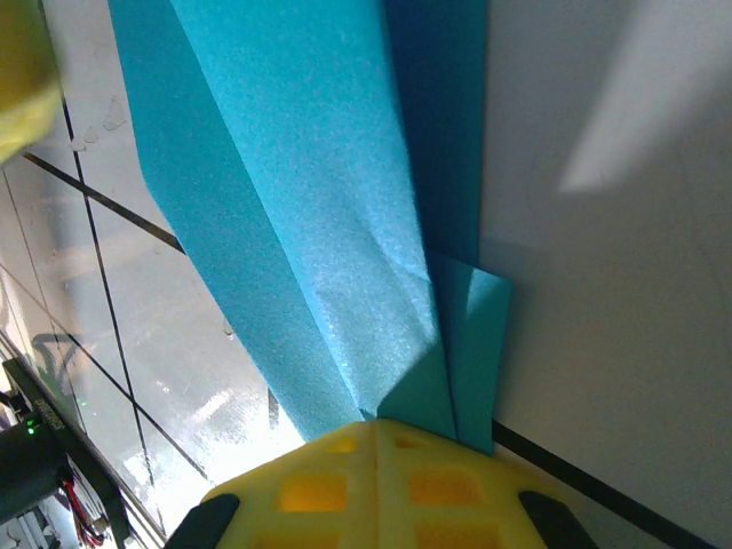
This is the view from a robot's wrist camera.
Prompt: From the camera, how far is point column 397, row 361? Tell me briefly.
Response: Close to 78 mm.

Prompt: Which is the more distant of point column 21, row 208 and the paper at pixel column 309, row 228? Answer in a sentence.
Response: Point column 21, row 208 sits farther back.

Prompt: ok so point column 205, row 161 and point column 321, row 73, which one is further away from the camera in this shot
Answer in a sentence.
Response: Point column 205, row 161 is farther.

Prompt: distance camera point column 420, row 238
Answer in a sentence.
Response: Its depth is about 65 mm.

Prompt: What is the depth value of point column 124, row 379? Tell me briefly.
Response: Somewhere near 203 mm.

Prompt: Let me know whether point column 209, row 403 is farther from the camera than 200 mm. Reply YES or NO.
Response: NO

Prompt: Determine the distance from the paper at pixel column 309, row 228 to point column 205, row 161. Answer in a sentence.
Response: It comes to 35 mm.

